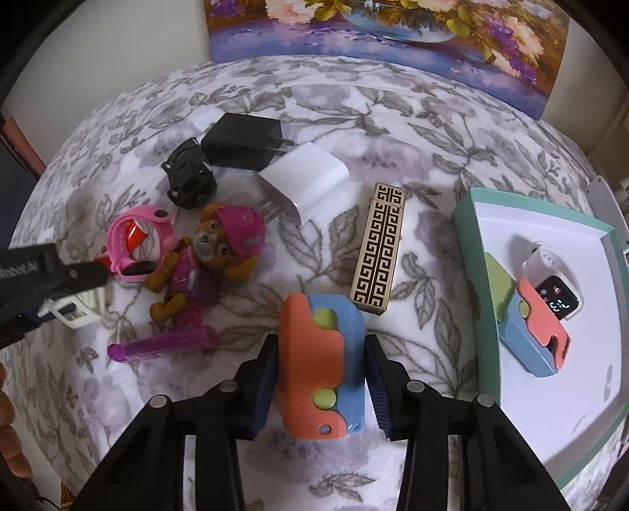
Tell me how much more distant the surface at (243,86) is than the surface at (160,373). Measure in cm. About 10.4 cm
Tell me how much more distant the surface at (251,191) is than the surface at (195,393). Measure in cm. About 4.4 cm
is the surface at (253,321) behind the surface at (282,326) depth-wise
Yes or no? Yes
